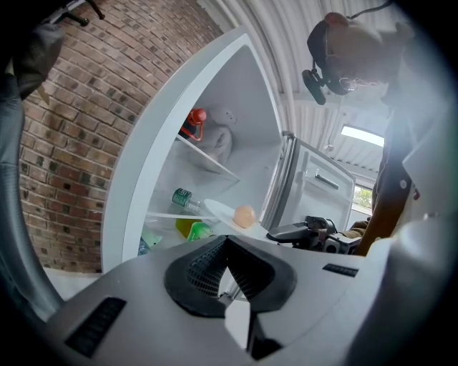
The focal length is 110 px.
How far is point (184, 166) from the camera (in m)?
0.571
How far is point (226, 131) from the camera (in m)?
0.468
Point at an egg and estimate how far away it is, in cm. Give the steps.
Pixel: (245, 215)
Edges: (233, 216), (255, 216)
Apparent size = 255 - 233 = 22 px
True size: about 4.1 cm
Distance = focal length * true size / apparent size = 110 * 4.1 / 22 = 20.5 cm
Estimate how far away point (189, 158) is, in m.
0.548
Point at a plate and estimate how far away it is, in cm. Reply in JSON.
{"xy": [216, 209], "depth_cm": 18.0}
